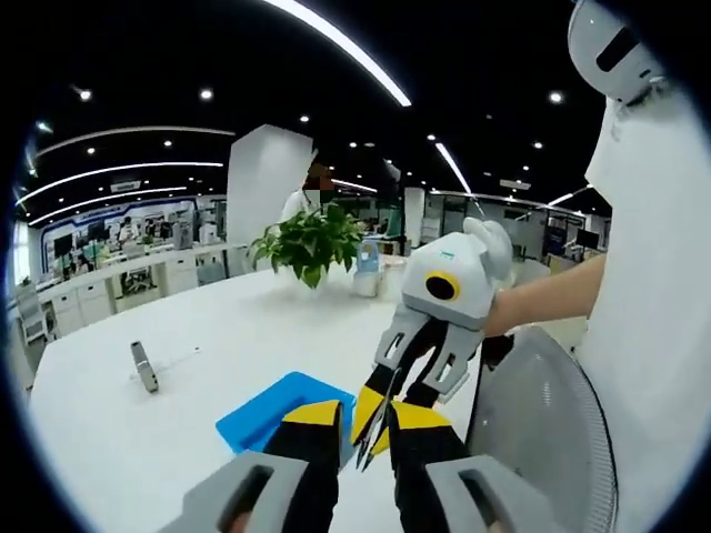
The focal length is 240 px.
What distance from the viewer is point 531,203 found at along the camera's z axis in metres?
4.250

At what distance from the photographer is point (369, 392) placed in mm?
167

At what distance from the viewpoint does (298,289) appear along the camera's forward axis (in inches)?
35.47

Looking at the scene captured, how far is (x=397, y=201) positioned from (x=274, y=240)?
1.541m

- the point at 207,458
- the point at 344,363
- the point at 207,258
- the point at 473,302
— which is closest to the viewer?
the point at 473,302

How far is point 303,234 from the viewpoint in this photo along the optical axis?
0.698 metres

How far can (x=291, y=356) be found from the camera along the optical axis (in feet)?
1.536

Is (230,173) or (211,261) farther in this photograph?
(211,261)

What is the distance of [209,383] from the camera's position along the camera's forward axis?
0.343m

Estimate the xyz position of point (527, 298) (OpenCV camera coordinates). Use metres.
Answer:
(0.175, 0.012, 0.218)

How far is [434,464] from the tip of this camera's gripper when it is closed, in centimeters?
6.4

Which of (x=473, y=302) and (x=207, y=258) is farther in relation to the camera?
(x=207, y=258)

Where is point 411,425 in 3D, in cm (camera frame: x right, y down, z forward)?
(1.7, 5.4, 8.0)

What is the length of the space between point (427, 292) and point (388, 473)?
0.767 ft

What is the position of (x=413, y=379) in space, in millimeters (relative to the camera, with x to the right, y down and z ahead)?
(84, 175, 417)

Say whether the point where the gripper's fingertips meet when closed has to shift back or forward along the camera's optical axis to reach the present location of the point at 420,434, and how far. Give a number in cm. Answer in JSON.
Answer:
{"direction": "back", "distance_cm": 4.3}

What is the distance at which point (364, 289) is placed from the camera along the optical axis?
84.6cm

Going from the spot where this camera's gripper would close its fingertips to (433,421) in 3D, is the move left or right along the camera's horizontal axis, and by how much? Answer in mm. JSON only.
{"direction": "right", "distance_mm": 23}

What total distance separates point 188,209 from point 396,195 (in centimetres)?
454.9

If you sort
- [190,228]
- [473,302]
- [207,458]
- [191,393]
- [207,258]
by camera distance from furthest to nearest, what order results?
[207,258] > [190,228] > [191,393] > [207,458] > [473,302]

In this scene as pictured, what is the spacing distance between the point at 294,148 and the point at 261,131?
1.814ft

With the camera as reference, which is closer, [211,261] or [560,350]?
[560,350]

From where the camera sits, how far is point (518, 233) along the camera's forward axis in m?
4.545

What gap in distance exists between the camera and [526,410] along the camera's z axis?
0.241m

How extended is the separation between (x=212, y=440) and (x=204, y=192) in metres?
5.819

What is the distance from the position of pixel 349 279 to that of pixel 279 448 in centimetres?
104.2

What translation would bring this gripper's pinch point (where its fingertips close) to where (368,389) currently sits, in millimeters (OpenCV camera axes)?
(-4, 20, 53)
